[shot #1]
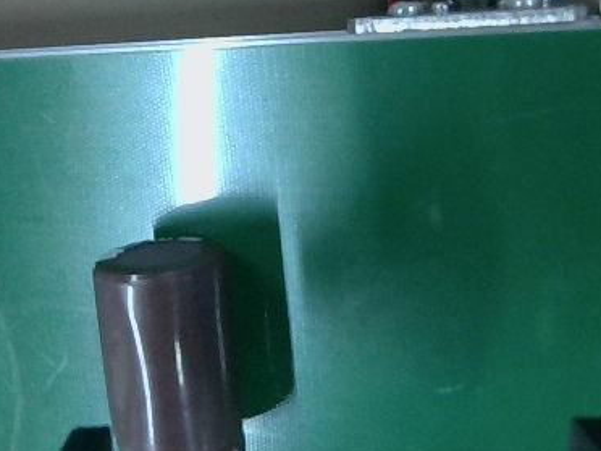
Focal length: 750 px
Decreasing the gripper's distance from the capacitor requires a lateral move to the left.
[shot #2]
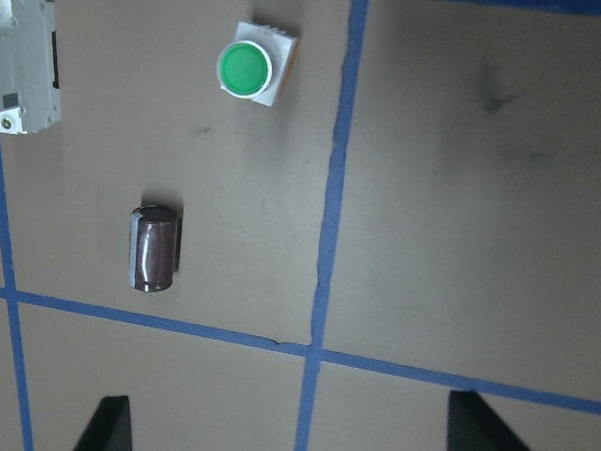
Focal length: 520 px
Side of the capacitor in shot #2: left.
